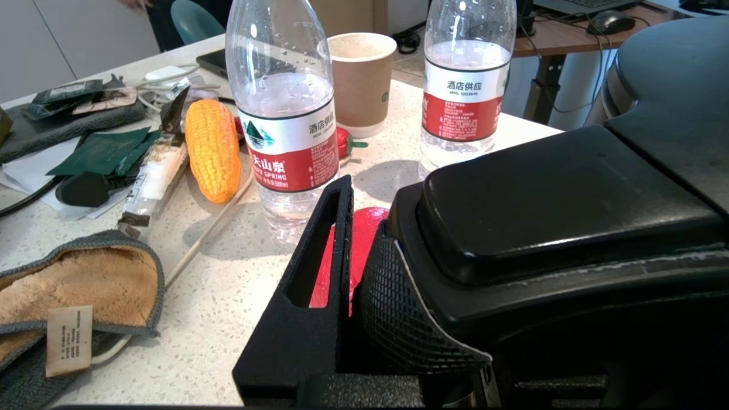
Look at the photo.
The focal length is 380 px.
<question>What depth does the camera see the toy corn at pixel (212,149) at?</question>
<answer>about 34.5 centimetres</answer>
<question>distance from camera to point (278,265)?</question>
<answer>about 29.1 centimetres</answer>
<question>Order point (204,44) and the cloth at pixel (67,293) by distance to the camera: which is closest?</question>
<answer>the cloth at pixel (67,293)</answer>
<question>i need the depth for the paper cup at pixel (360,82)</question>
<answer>about 37.9 centimetres</answer>
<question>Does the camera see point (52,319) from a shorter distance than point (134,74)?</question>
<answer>yes</answer>
